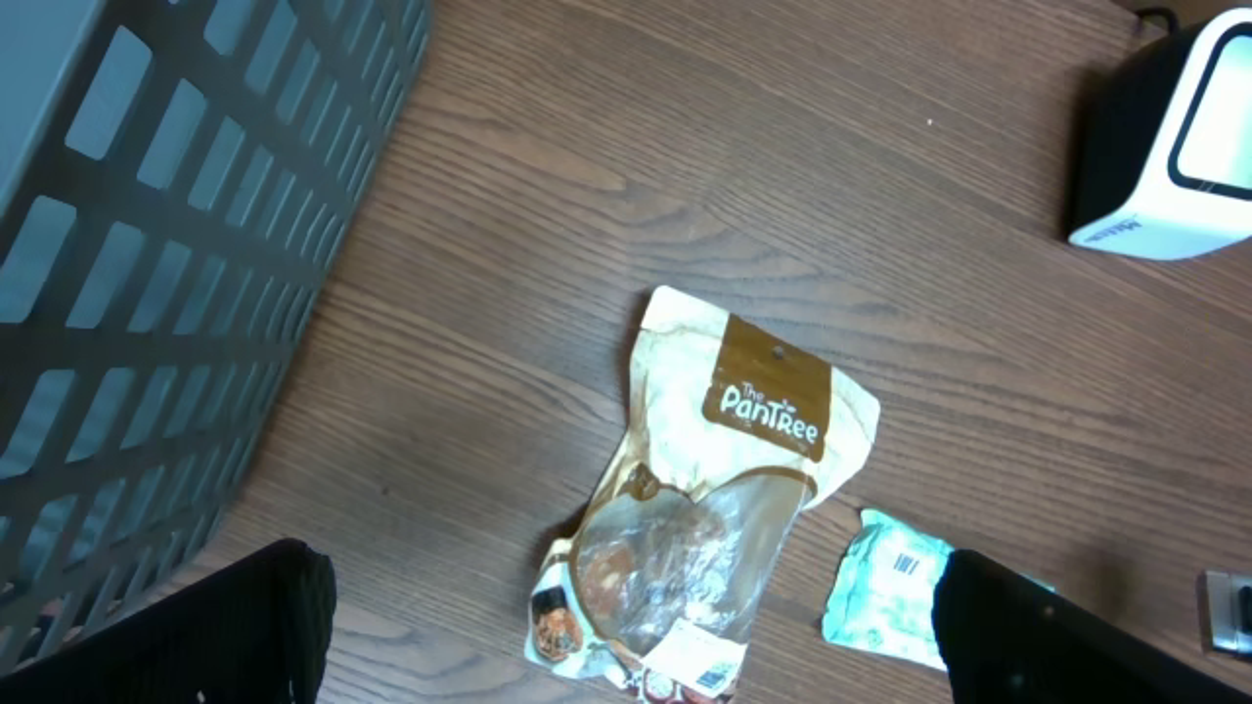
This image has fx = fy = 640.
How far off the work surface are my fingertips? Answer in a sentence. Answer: The tool tip's height over the work surface is 0.275 m.
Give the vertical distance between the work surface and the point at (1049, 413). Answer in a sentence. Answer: Measured up from the work surface, the point at (1049, 413) is at 0.000 m.
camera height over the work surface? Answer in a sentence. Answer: The lens's height over the work surface is 0.371 m.
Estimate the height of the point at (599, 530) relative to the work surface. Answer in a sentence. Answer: Measured up from the work surface, the point at (599, 530) is at 0.016 m.
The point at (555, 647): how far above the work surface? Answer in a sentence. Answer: Measured up from the work surface, the point at (555, 647) is at 0.035 m.
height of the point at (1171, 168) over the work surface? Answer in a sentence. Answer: Measured up from the work surface, the point at (1171, 168) is at 0.067 m.
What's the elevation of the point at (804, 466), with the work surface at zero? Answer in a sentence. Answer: Measured up from the work surface, the point at (804, 466) is at 0.052 m.
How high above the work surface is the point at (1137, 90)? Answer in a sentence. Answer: Relative to the work surface, the height of the point at (1137, 90) is 0.046 m.
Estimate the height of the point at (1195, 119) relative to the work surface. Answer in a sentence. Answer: Relative to the work surface, the height of the point at (1195, 119) is 0.075 m.
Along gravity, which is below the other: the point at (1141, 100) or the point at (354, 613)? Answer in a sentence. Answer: The one that's lower is the point at (354, 613).
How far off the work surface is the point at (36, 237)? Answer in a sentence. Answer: Relative to the work surface, the height of the point at (36, 237) is 0.233 m.
